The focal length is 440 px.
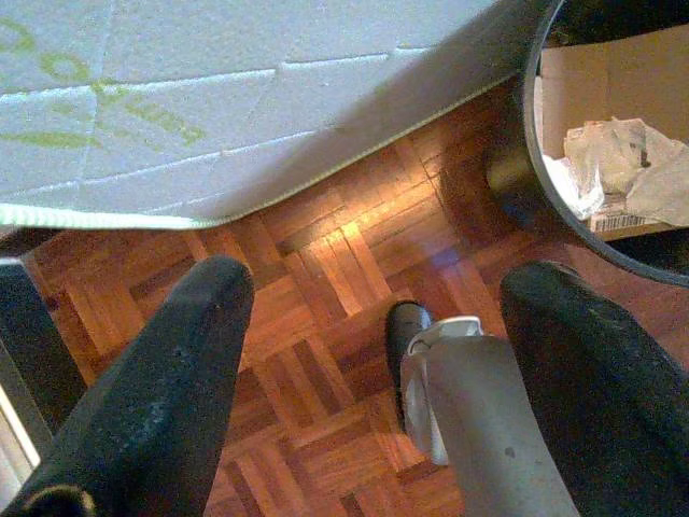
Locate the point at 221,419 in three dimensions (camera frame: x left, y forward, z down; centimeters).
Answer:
(2.3, 8.0, 2.9)

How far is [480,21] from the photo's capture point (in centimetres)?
36.1

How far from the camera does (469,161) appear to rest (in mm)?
609

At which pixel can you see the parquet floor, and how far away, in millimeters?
[323, 269], 639 millimeters

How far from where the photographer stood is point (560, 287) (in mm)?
86

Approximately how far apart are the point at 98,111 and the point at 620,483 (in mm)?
239

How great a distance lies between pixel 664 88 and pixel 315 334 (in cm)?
50.5

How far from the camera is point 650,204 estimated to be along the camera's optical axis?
42.4 cm

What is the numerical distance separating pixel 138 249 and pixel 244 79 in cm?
50.0

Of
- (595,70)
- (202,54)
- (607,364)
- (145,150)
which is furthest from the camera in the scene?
(595,70)

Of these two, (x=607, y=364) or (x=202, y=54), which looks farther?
(x=202, y=54)

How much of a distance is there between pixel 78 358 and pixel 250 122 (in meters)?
0.575

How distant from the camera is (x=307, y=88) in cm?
30.9

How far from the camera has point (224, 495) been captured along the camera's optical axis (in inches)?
26.70

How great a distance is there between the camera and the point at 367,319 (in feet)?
2.093

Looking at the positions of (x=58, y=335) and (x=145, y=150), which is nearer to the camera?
(x=145, y=150)

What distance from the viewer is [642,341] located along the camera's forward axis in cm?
6.8

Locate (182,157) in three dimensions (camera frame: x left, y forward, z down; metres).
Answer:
(0.116, 0.310, -0.072)
